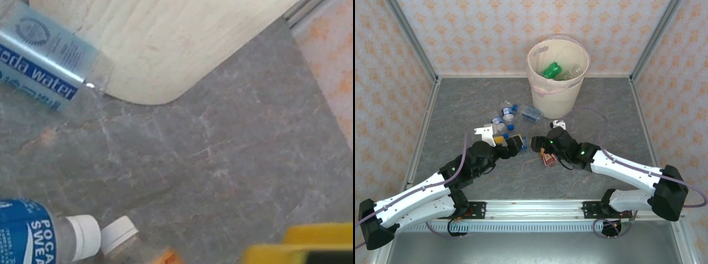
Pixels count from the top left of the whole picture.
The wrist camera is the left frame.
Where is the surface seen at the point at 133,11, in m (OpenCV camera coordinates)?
(-0.037, -0.102, 0.353)

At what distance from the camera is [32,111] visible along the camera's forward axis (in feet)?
1.214

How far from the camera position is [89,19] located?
0.376 metres

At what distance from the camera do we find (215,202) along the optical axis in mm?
453

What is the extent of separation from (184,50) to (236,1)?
0.070m

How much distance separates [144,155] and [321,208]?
11.26 inches

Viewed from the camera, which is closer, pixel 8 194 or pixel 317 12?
pixel 8 194

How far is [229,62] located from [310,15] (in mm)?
362

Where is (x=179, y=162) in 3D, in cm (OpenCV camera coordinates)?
(0.3, 3.3, 45.1)

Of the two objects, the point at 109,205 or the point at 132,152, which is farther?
the point at 132,152

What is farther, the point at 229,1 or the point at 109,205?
the point at 109,205

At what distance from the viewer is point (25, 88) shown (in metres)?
0.359

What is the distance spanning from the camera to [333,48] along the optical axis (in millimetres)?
855

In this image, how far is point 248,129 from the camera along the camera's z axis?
1.857ft

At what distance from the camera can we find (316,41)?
0.888m

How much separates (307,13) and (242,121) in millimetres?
445

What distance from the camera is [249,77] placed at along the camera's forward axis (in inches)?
25.42

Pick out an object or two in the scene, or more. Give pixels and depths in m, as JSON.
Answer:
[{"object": "Pocari Sweat bottle", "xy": [0, 249], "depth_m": 0.233}]
